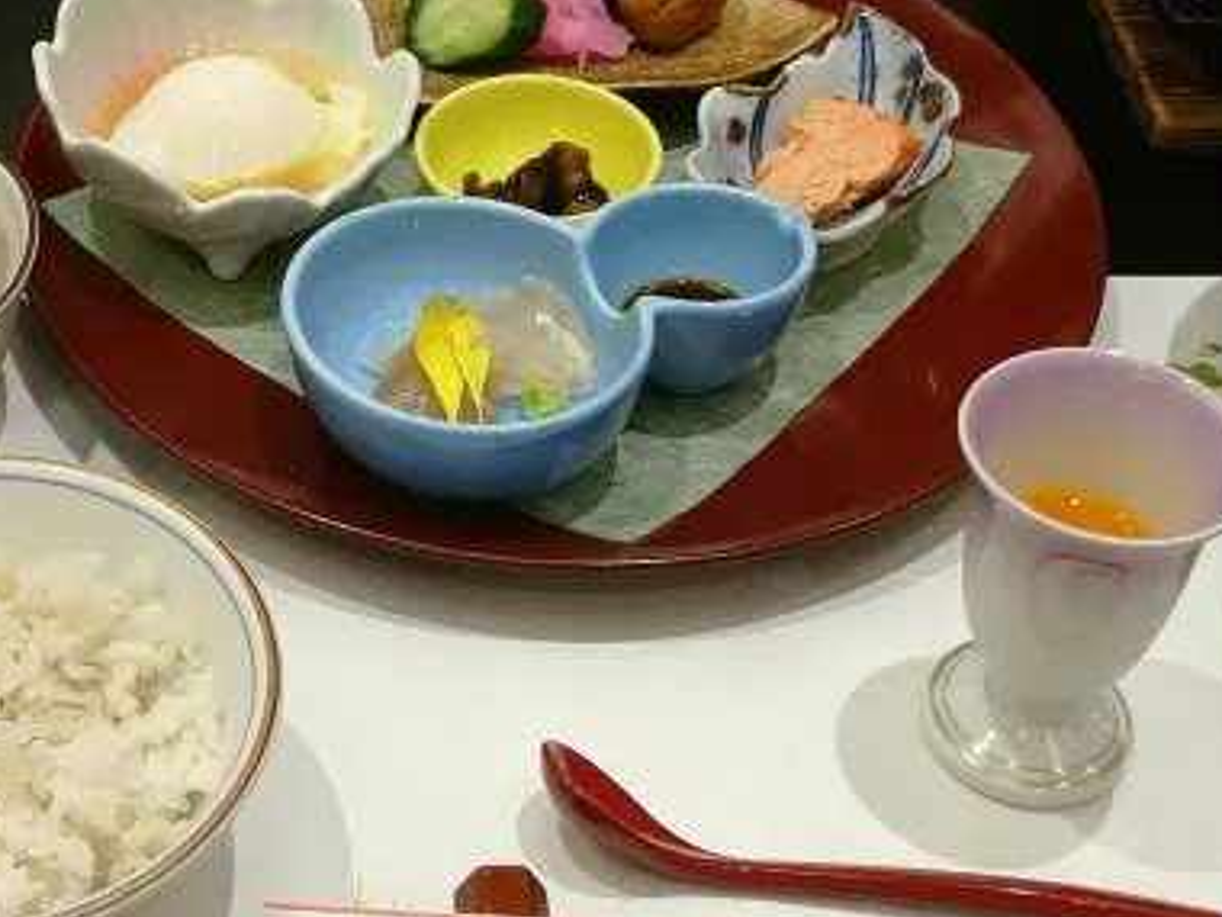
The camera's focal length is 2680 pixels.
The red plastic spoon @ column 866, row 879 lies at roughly 553 mm from the camera.
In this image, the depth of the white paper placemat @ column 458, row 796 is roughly 579 mm.
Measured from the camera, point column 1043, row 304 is 663 mm away.
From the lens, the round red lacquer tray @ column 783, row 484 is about 618 mm away.
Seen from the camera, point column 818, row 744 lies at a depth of 587 mm.
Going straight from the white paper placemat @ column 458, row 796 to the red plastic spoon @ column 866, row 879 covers 88 mm.
